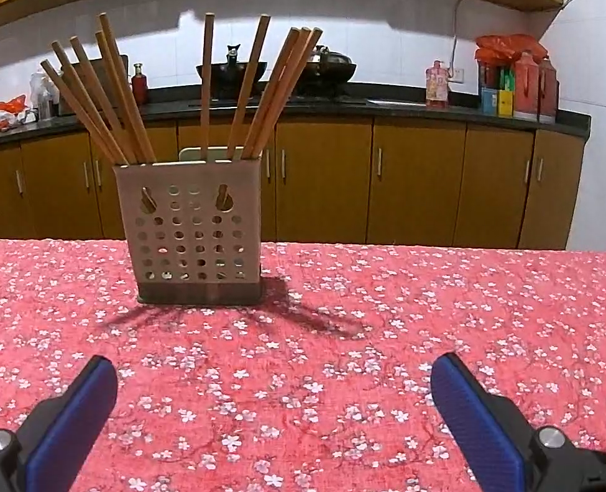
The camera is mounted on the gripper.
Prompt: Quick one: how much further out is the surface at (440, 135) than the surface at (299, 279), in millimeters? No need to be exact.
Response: The surface at (440, 135) is 1032 mm farther back.

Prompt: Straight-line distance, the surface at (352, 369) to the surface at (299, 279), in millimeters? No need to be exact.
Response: About 154 mm.

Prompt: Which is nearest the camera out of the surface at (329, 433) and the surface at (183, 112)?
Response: The surface at (329, 433) is closer to the camera.

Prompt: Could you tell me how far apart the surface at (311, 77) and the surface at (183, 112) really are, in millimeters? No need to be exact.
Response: approx 578 mm

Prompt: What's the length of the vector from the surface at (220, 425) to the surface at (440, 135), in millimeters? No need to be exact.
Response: Straight line: 1488 mm.

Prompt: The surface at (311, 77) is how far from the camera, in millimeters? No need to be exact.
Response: Its depth is about 1548 mm.

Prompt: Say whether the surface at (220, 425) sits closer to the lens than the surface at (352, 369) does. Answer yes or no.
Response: yes

